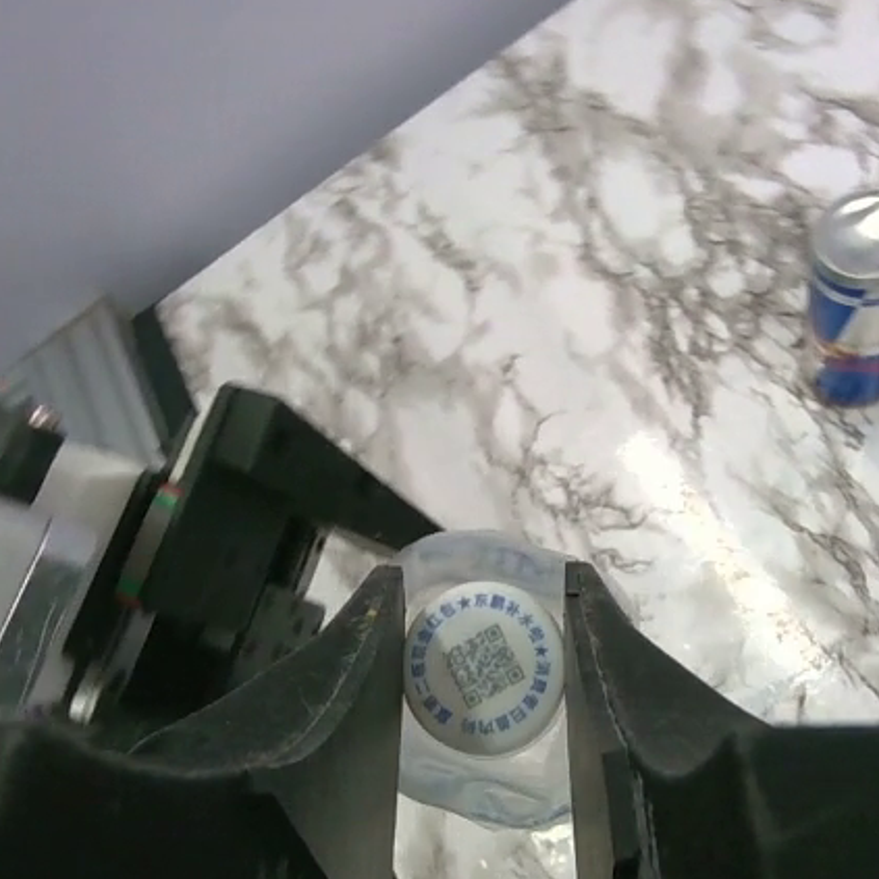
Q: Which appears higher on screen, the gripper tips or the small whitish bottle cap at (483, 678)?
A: The gripper tips.
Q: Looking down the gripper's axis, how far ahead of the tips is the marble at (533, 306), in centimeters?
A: 36.7 centimeters.
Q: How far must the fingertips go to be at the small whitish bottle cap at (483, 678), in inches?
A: 0.8 inches.
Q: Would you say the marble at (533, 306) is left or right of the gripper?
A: Right.
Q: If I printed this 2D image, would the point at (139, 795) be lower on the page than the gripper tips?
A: Yes.
